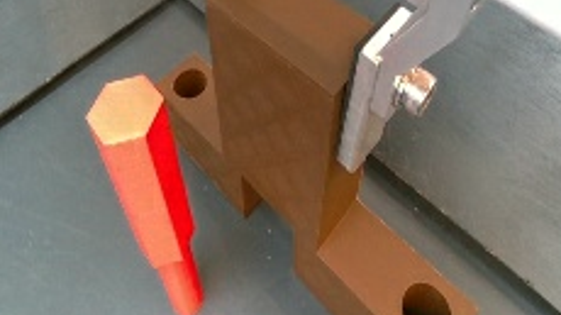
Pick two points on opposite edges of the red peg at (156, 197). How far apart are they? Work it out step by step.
Real size ≈ 2.1 cm
Edge pixels: (125, 210), (184, 186)
Size in the image = sqrt((184 - 125)^2 + (210 - 186)^2) = 64 px
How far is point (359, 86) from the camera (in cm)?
11.8
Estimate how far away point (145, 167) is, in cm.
11.4
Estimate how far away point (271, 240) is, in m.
0.205
